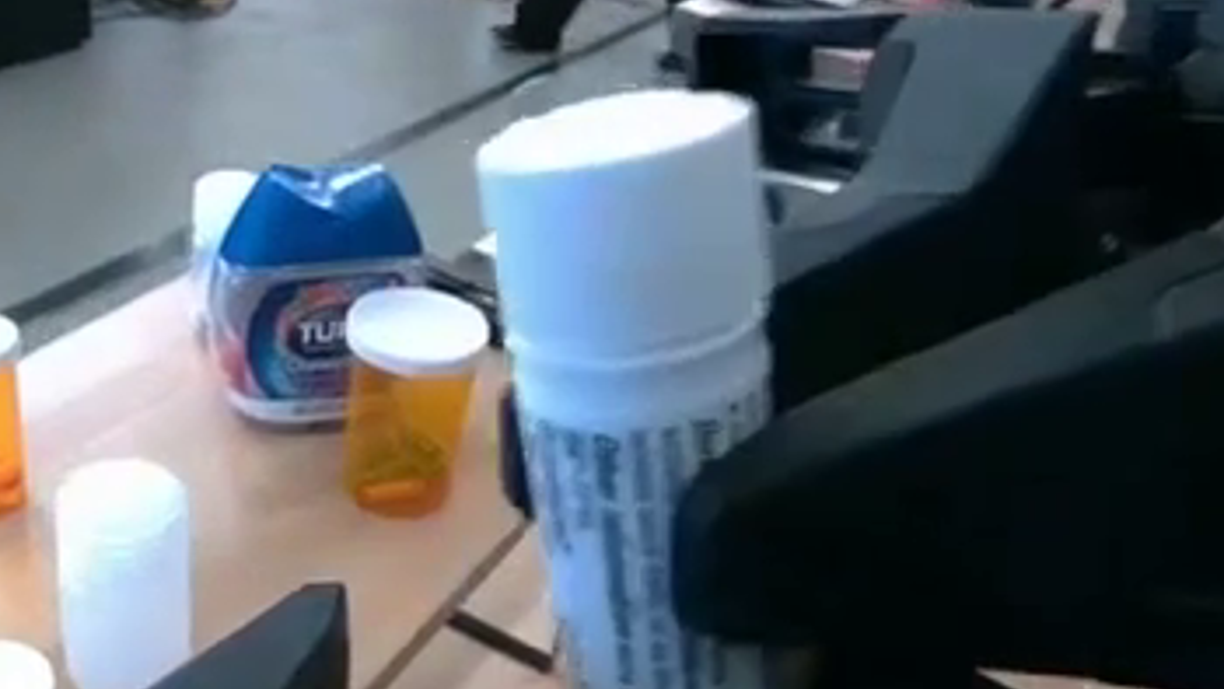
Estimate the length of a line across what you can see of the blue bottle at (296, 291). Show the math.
Actual size ~ 9.5 cm
Endpoints: (229, 393), (379, 166)
Size in the image = sqrt((379 - 229)**2 + (393 - 166)**2) = 272 px
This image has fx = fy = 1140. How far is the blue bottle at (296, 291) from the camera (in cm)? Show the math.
Distance from the camera = focal length * actual size / size in the image = 1140 * 9.5 / 272 = 39.8 cm
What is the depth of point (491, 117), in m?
3.468
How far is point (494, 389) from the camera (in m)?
0.454
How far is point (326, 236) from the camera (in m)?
0.374
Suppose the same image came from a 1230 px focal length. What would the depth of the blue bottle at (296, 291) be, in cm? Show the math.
Distance from the camera = focal length * actual size / size in the image = 1230 * 9.5 / 272 = 43.0 cm
